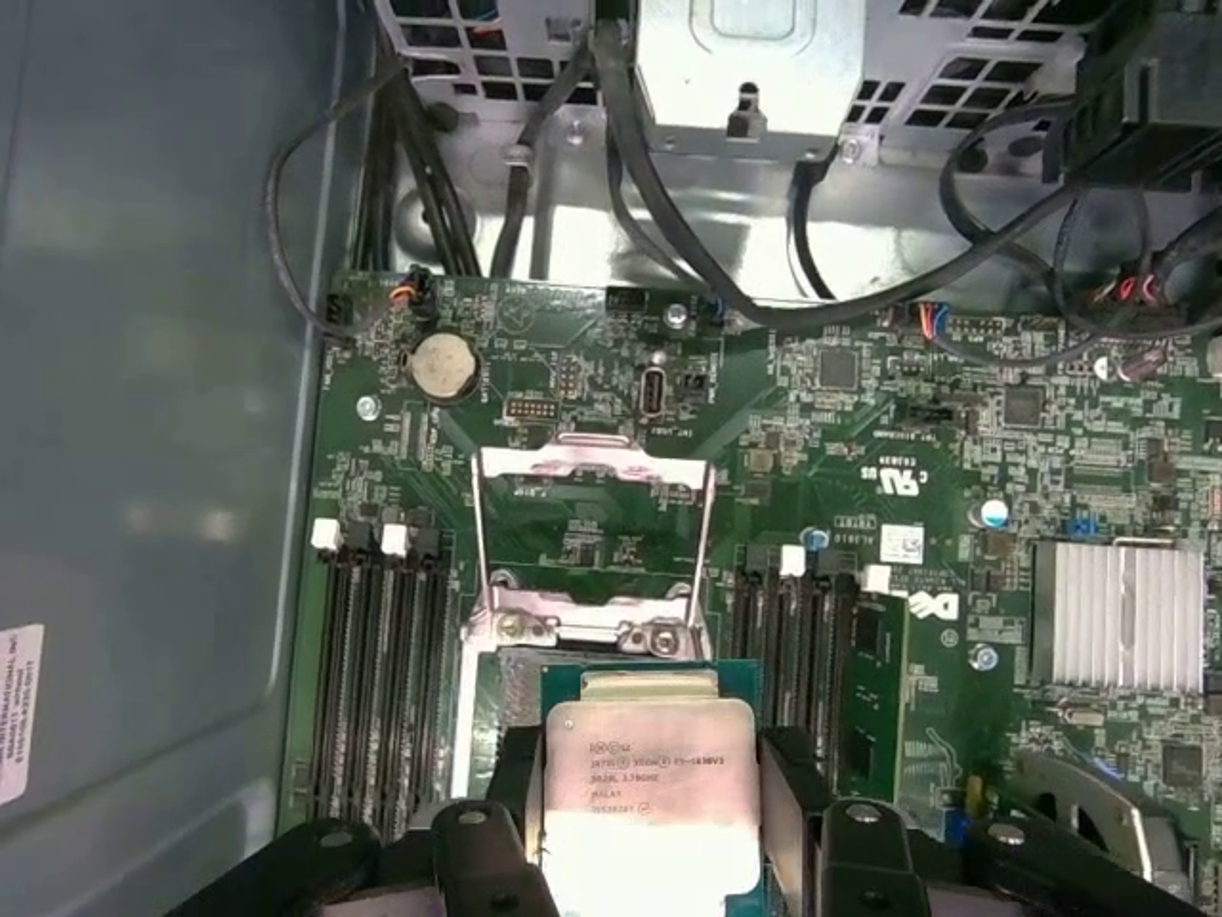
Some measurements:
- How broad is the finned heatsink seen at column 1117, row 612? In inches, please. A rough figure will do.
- 2 in
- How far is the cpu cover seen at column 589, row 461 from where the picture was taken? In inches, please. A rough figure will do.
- 9 in
